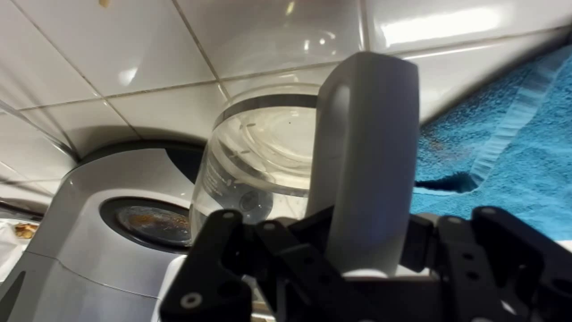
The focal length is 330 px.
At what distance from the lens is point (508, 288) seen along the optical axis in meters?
0.116

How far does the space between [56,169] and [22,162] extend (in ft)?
0.131

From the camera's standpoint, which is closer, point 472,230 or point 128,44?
point 472,230

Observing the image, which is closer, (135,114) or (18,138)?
(135,114)

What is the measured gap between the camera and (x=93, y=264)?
1.085 feet

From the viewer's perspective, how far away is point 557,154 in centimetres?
24.8

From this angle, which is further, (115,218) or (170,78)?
(115,218)

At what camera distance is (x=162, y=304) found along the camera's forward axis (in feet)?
0.278

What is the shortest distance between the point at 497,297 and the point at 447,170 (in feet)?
0.713

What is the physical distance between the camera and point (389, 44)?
20.5 cm

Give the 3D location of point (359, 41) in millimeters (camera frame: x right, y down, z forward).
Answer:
(45, -77, 207)

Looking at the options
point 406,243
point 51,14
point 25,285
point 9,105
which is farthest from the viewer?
point 9,105

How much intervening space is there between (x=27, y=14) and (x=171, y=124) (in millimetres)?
123

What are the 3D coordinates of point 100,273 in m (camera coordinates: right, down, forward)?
(-0.194, 0.114, 0.338)

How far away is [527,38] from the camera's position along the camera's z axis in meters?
0.190

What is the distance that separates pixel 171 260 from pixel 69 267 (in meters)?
0.115

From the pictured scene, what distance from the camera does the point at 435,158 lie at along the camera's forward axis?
26.3 cm

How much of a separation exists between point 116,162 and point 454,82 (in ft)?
0.928

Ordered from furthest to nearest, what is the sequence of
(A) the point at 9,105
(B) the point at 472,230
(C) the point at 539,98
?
1. (A) the point at 9,105
2. (C) the point at 539,98
3. (B) the point at 472,230

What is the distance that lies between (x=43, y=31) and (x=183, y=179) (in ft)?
0.482

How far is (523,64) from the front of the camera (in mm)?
199

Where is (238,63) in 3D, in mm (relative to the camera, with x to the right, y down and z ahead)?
(-36, -71, 234)

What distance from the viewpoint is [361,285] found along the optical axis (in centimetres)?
9.3
